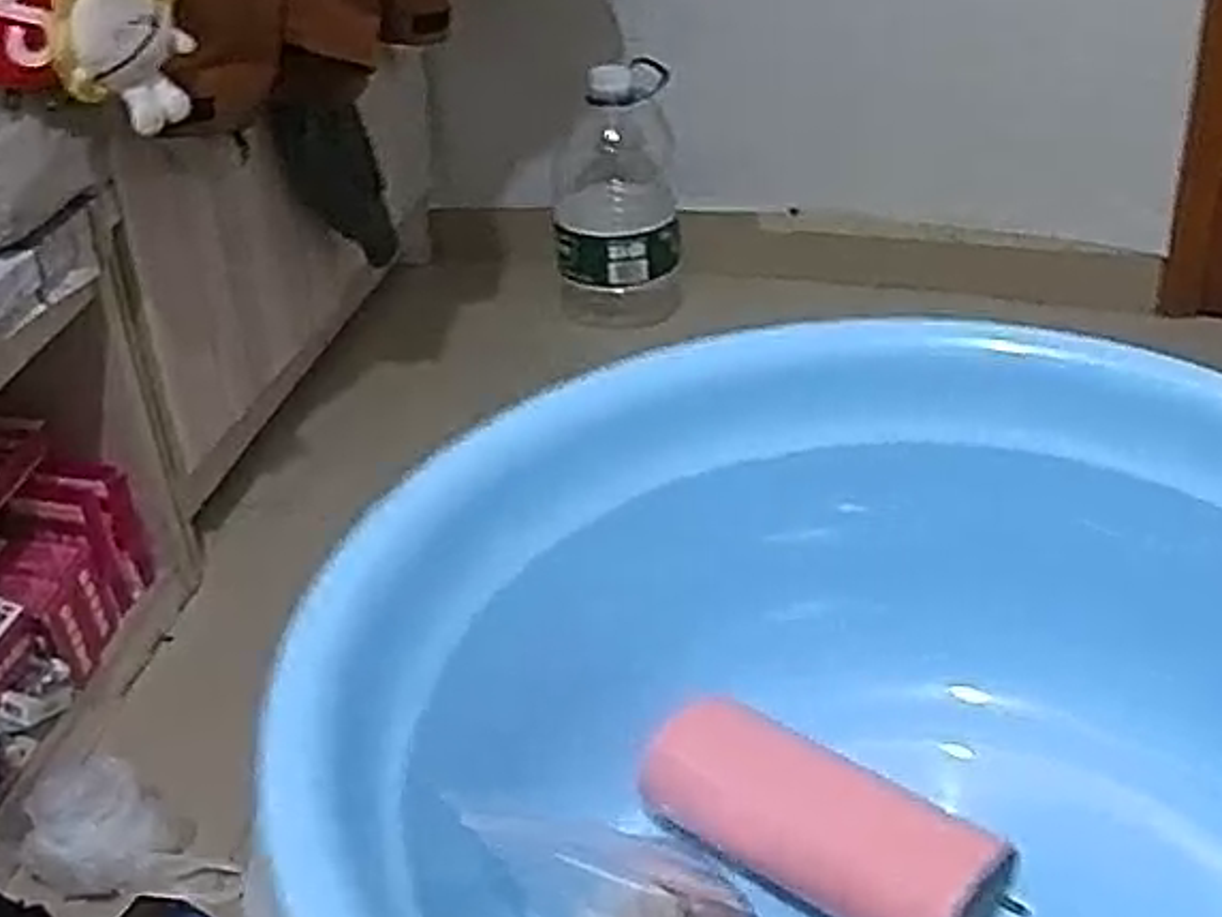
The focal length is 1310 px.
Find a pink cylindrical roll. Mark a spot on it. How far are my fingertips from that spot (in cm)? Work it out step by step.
Where the fingertips would meet: at (781, 866), depth ≈ 13.1 cm
Pink cylindrical roll: at (874, 856), depth ≈ 27.7 cm
Ahead = object depth - fingertip depth = 27.7 - 13.1 = 14.6 cm
Right of the fingertips ≈ 2.0 cm
Down from the fingertips ≈ 3.7 cm
Straight-line distance = √(ahead² + right² + down²) = √(14.6² + 2.0² + 3.7²) = 15.2 cm
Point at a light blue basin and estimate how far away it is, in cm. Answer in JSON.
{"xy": [1101, 595], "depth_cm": 32.7}
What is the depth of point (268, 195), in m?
1.23
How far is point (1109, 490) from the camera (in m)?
0.32
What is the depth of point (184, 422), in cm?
116.5
